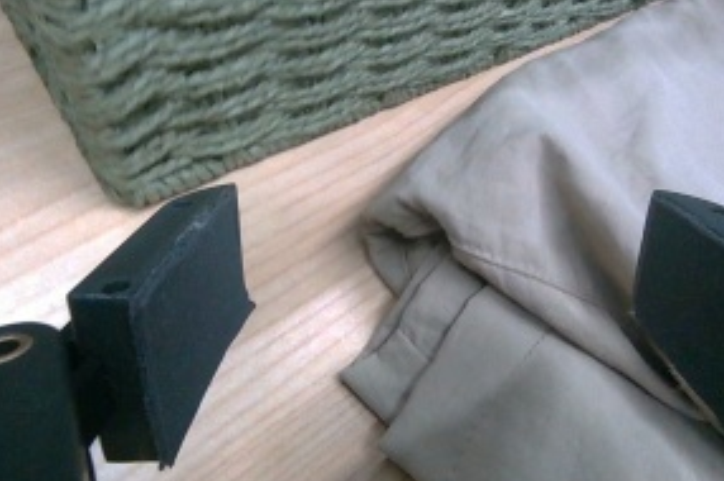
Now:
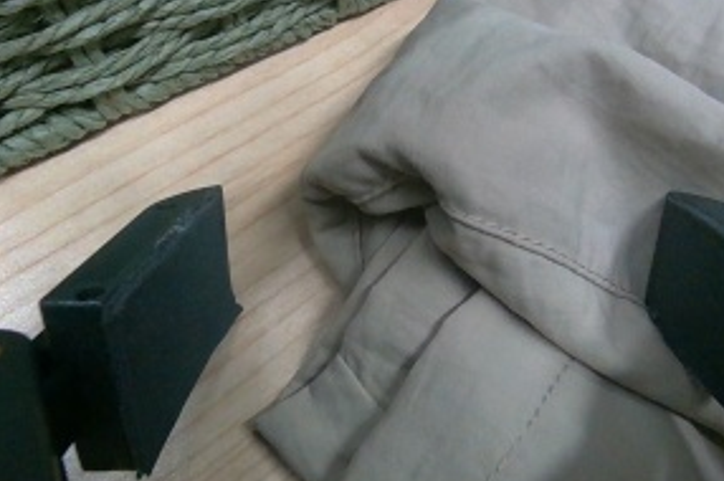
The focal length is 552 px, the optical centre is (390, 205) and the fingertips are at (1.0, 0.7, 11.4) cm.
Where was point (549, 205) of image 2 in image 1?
[519, 238]
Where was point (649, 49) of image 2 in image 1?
[597, 139]
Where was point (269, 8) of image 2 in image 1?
[341, 100]
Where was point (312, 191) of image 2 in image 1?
[373, 227]
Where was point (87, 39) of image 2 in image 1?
[233, 114]
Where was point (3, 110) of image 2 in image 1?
[169, 157]
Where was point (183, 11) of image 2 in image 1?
[291, 99]
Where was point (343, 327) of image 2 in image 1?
[400, 311]
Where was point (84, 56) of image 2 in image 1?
[226, 125]
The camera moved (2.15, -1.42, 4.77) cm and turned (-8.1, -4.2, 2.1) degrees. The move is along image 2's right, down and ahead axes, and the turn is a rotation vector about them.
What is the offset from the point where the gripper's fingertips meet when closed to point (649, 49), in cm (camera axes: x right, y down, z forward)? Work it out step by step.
In image 1: (597, 139)
Lens distortion: small
With the camera's turn undone = (597, 139) rotated by (8.1, 4.2, -2.1) degrees = (647, 46)
Shift in y = 46 - 49 = -3 px, too small to triangulate
Depth ~ 10.9 cm
Right of the camera = (x - centre x) * depth / focal length = (649 - 390) * 10.9 / 552 = 5.1 cm
Down from the camera = (y - centre y) * depth / focal length = (49 - 205) * 10.9 / 552 = -3.1 cm
From the fingertips = (right, down, depth) - fingertips = (5.1, -3.1, 10.9) - (1.0, 0.7, 11.4) = (4.1, -3.8, -0.5) cm
If I closed now, would that point be between the fingertips? no
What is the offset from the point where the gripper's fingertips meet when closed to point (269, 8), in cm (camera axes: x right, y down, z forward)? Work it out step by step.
In image 1: (341, 100)
Lens distortion: small
With the camera's turn undone = (341, 100) rotated by (8.1, 4.2, -2.1) degrees = (375, 18)
Shift in x = 375 - 269 = 106 px
Pixels from centre = 375 - 390 = -15 px
Depth = (focal length * move right - pixels from centre * move ahead) / shift = (552 * 2.15 - (-15) * 4.77) / 106 = (1186.8 - (-71.55)) / 106 = 1258.35 / 106 = 11.9 cm
Right of the camera = (x - centre x) * depth / focal length = (269 - 390) * 11.9 / 552 = -2.6 cm
Down from the camera = (y - centre y) * depth / focal length = (8 - 205) * 11.9 / 552 = -4.2 cm
From the fingertips = (right, down, depth) - fingertips = (-2.6, -4.2, 11.9) - (1.0, 0.7, 11.4) = (-3.6, -4.9, 0.5) cm
If I closed now, would that point be between the fingertips? no
